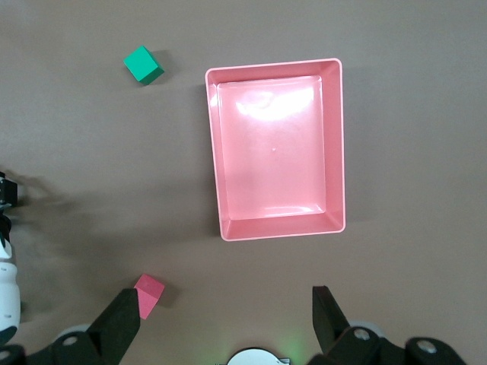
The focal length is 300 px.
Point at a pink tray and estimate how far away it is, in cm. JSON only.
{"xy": [335, 144], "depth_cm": 56.5}
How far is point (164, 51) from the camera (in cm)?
59.5
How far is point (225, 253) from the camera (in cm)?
68.0
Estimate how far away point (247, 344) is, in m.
0.727
